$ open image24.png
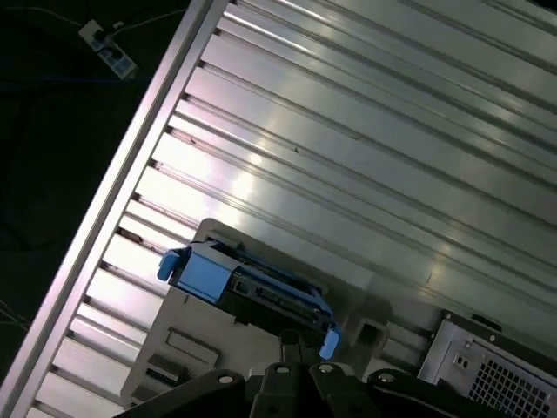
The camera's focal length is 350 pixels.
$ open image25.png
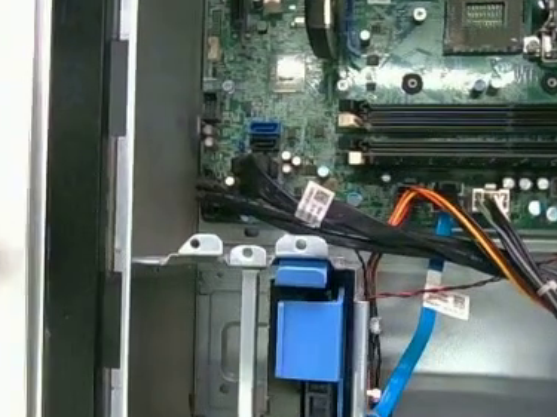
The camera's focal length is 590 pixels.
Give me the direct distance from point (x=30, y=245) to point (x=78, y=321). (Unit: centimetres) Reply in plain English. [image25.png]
The distance of point (x=30, y=245) from point (x=78, y=321) is about 22.0 centimeters.
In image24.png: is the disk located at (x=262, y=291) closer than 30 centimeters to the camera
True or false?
true
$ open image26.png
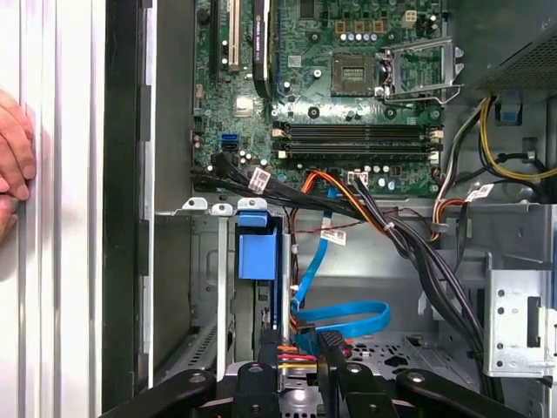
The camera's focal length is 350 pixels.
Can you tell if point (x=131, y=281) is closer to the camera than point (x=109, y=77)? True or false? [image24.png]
true
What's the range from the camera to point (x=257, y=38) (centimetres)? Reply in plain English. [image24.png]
Relative to the camera, point (x=257, y=38) sits at a depth of 37.5 centimeters.
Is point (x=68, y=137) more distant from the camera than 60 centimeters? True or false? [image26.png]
false
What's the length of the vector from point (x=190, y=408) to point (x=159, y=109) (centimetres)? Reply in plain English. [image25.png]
A straight line from point (x=190, y=408) to point (x=159, y=109) would be 17.5 centimeters long.
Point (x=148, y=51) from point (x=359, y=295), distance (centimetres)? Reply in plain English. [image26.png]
The estimated distance from point (x=359, y=295) to point (x=148, y=51) is 29.0 centimeters.
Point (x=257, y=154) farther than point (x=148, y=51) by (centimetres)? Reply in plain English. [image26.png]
Point (x=257, y=154) is more remote from the camera than point (x=148, y=51) by 14.9 centimeters.
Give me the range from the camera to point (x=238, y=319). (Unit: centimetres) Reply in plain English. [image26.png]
The distance between the camera and point (x=238, y=319) comes out to 20.9 centimeters.
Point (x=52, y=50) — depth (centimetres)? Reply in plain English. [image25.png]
The estimated depth of point (x=52, y=50) from the camera is 19.7 centimeters.
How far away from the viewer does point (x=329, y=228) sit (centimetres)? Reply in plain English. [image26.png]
From where the picture was taken, point (x=329, y=228) is about 29.3 centimeters away.
